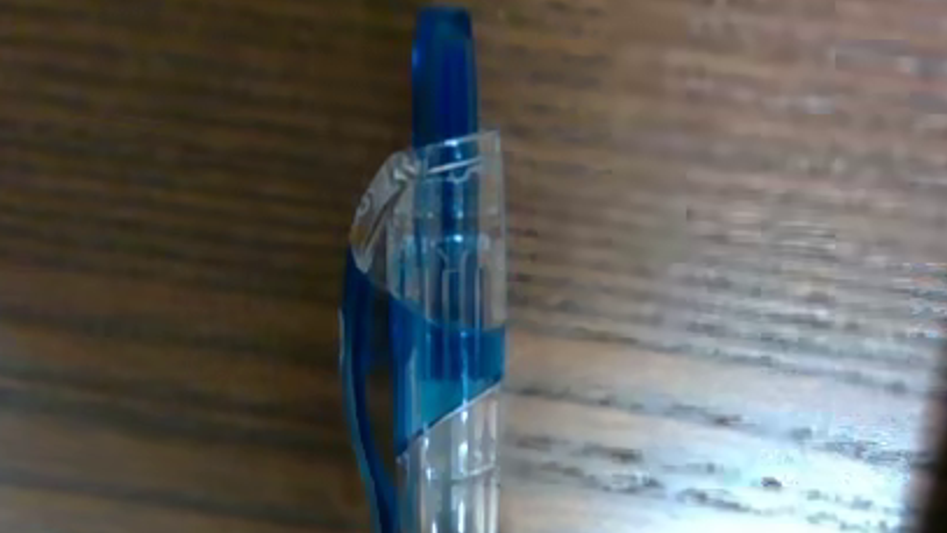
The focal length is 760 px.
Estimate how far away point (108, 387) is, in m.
0.09
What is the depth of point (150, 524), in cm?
9.2
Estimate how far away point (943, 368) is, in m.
0.09
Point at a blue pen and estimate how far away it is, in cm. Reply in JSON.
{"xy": [424, 266], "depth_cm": 7.5}
